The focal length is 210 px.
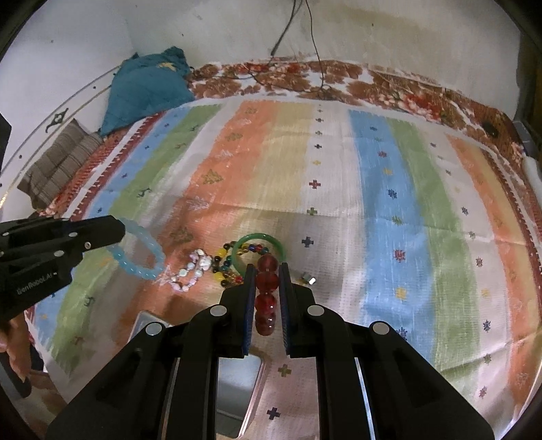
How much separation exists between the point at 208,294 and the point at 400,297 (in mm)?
254

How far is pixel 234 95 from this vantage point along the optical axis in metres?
0.622

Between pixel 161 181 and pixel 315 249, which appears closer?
pixel 315 249

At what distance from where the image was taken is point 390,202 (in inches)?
12.44

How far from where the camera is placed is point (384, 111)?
52.2cm

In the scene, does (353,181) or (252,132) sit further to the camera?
(252,132)

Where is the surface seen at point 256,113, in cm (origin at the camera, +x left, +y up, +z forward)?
(3.9, 29.2, 52.1)

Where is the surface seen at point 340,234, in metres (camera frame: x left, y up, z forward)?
(-0.099, -0.021, 0.290)

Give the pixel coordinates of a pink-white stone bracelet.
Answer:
(192, 271)

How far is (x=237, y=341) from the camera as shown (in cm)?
6.6

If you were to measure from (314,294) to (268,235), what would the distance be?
105mm

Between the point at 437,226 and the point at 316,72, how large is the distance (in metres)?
0.702

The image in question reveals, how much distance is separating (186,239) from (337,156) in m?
0.318

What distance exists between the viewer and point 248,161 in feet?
1.325

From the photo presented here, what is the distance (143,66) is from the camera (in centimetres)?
64.7

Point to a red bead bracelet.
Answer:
(266, 295)

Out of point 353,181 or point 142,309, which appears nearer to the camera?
point 142,309

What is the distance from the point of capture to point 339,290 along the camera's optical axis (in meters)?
0.243

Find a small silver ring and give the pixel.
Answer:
(307, 279)

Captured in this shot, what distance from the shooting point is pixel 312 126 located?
18.32 inches

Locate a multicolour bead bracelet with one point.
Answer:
(223, 268)
